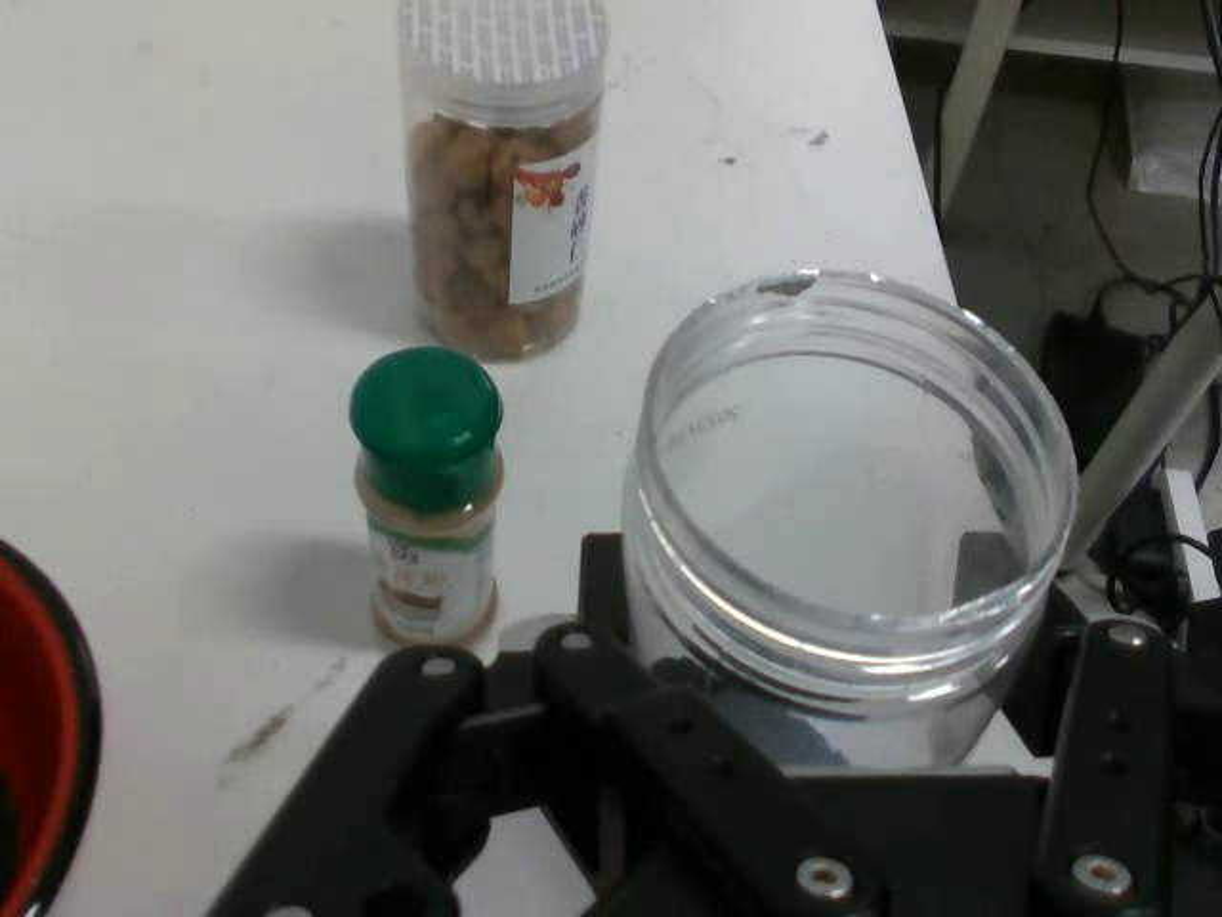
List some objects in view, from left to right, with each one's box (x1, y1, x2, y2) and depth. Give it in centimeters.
- red and black bowl: [0, 541, 101, 917], 26.9 cm
- green-capped spice bottle: [349, 348, 504, 644], 27.1 cm
- jar of brown nuts: [399, 0, 607, 361], 33.7 cm
- white power strip: [1153, 468, 1222, 604], 107.3 cm

